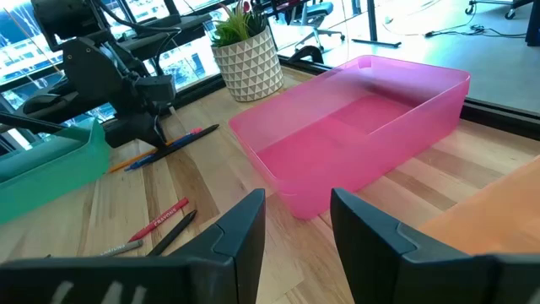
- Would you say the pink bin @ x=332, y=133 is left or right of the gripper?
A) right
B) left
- A)
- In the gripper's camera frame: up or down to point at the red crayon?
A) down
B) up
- A)
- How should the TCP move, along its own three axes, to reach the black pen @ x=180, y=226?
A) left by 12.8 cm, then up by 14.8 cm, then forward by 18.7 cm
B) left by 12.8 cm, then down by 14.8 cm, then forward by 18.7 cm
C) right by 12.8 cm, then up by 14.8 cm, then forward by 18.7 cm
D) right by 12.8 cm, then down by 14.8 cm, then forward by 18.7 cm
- B)
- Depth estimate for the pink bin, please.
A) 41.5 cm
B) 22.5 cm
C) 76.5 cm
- A)
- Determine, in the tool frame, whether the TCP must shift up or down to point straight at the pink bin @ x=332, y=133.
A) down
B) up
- A)
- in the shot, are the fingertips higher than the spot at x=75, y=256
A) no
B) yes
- B)
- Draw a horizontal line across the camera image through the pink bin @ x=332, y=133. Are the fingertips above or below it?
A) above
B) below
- B)
